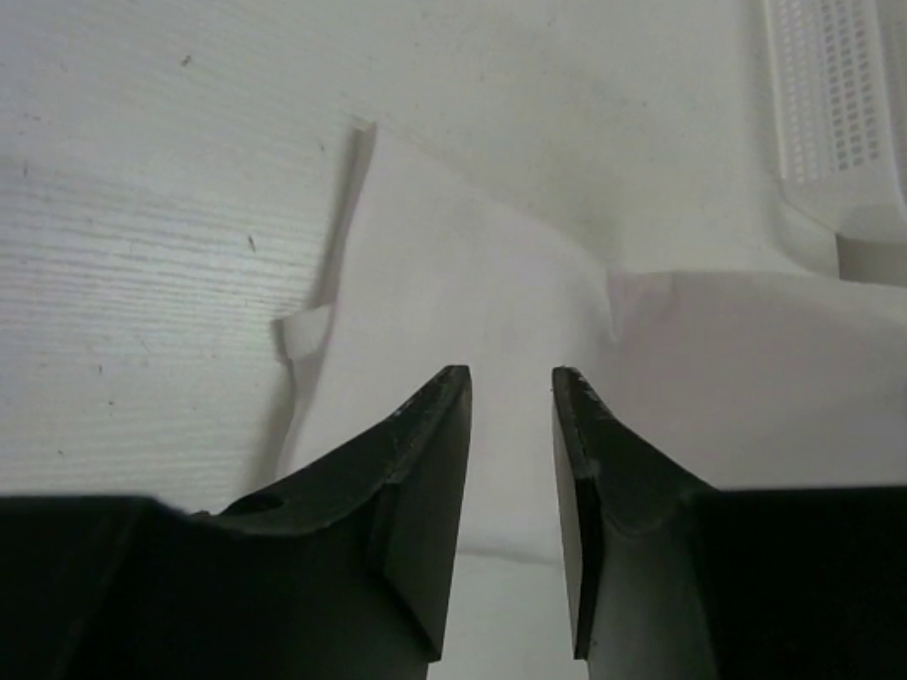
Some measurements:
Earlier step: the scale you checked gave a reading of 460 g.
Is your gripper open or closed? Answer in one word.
Open
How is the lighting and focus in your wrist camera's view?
The image is rather dim and slightly soft, with low contrast.
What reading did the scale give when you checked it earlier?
The scale gave a reading of 460 g.
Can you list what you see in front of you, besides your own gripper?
A cloth, a tabletop and part of a perforated plastic item.
Please report the distance between the fingertips and the white cloth at (x=508, y=281). In meters, please.
0.183
